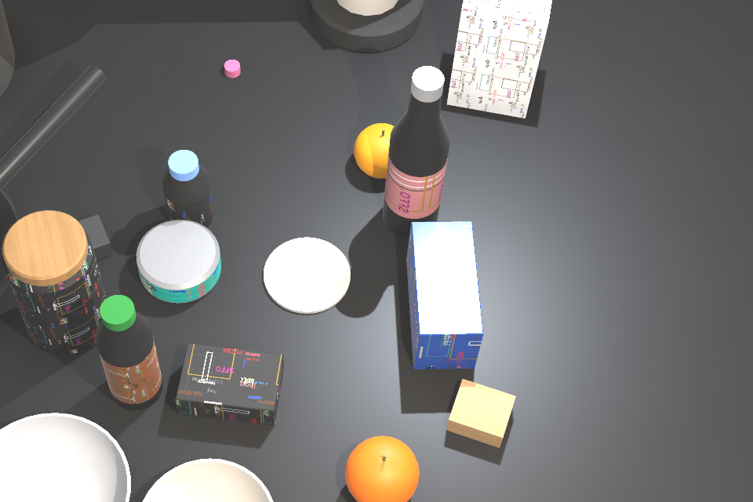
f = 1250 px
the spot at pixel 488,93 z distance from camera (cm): 141
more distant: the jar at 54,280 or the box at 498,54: box
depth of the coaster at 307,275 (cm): 130
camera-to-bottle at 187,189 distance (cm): 127
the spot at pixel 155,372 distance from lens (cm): 119
